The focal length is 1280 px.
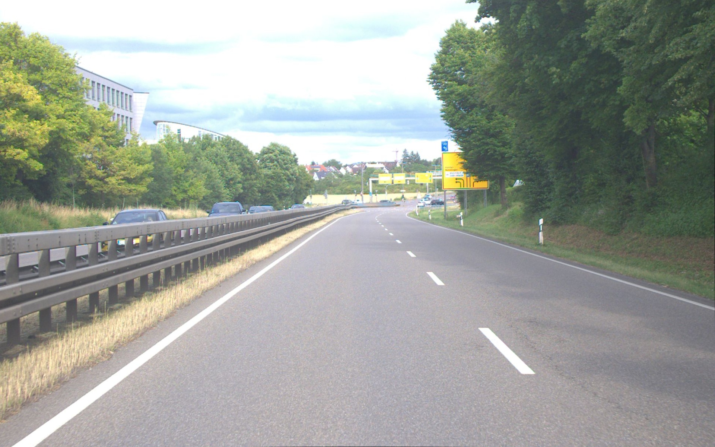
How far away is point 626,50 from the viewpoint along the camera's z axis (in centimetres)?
3695

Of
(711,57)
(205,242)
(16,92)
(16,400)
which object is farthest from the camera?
(16,92)

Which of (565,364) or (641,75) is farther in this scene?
(641,75)

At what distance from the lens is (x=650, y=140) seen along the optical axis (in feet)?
145

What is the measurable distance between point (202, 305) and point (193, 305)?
0.26 metres

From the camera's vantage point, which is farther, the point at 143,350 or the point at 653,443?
the point at 143,350

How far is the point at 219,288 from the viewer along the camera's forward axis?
21722 millimetres

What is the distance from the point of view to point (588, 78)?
4329 centimetres

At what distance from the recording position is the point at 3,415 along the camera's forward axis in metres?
8.78

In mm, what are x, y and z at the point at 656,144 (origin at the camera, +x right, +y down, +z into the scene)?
(10555, -2592, 44725)

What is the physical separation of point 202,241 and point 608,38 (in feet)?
54.8

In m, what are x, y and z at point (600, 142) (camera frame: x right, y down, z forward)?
(10.37, -3.24, 54.04)

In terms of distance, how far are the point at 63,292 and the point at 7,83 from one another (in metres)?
61.5

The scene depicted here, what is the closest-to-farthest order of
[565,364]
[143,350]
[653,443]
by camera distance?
[653,443] < [565,364] < [143,350]

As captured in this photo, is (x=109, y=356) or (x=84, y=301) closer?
(x=109, y=356)

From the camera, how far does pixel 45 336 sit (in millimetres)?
14015

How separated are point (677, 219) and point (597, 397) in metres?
31.9

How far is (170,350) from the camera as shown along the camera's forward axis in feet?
43.0

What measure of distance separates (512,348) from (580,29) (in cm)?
3471

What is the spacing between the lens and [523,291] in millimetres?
21512

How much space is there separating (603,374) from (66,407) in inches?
185

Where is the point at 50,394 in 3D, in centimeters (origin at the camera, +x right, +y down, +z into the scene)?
(-237, 136, 994)

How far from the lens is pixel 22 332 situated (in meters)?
12.9
